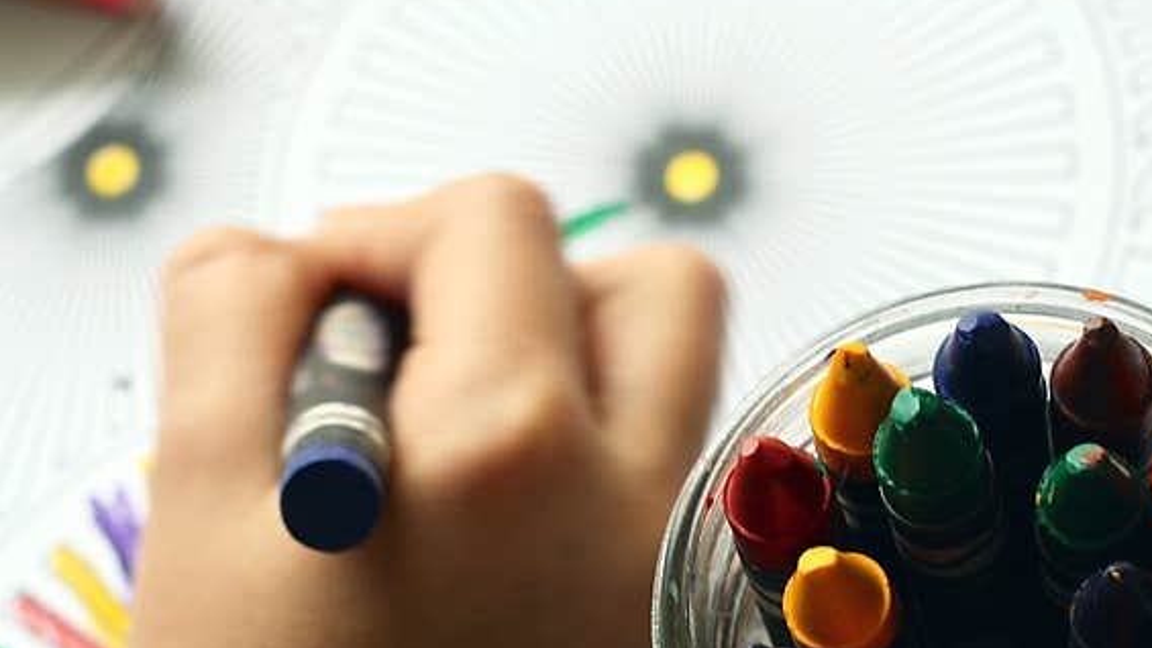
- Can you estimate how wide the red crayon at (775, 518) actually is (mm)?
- ~11 millimeters
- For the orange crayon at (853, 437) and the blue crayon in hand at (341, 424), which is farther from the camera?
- the blue crayon in hand
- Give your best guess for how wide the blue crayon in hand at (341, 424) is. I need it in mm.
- ~13 millimeters
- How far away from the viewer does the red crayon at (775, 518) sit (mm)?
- ~302 millimeters
